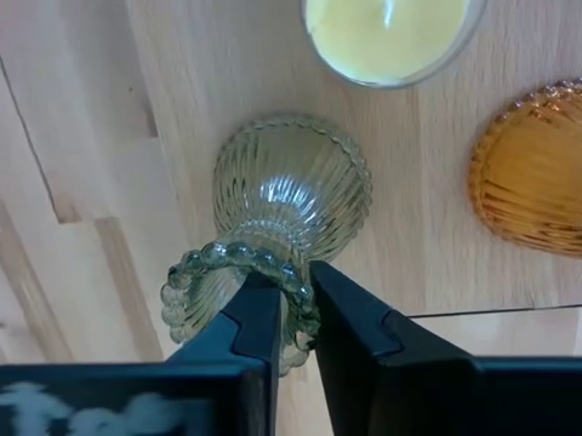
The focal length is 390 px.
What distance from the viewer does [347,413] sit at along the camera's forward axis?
0.074 m

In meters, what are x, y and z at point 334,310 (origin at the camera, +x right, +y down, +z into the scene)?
(0.008, 0.018, 0.079)

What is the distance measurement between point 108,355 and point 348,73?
26.2 centimetres

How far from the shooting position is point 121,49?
0.200m

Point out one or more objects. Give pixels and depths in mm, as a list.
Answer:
- yellow holder (557, 176): 140 mm
- grey-green holder (284, 212): 126 mm

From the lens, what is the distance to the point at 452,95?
0.157 metres

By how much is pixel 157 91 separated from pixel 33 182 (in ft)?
0.419

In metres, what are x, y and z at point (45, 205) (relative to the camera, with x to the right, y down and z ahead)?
(-0.155, -0.008, 0.238)

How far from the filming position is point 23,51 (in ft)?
0.668

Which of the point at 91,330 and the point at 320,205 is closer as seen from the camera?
the point at 320,205

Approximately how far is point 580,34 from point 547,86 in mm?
19

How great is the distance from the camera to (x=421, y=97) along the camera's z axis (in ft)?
0.519

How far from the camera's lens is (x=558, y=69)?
6.00 inches

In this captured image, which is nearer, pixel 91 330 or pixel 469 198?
pixel 469 198

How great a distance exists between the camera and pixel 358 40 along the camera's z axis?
0.119m

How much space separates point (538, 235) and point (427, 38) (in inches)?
3.30

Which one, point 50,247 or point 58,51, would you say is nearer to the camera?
point 58,51

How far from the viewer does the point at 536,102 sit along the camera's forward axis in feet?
0.499
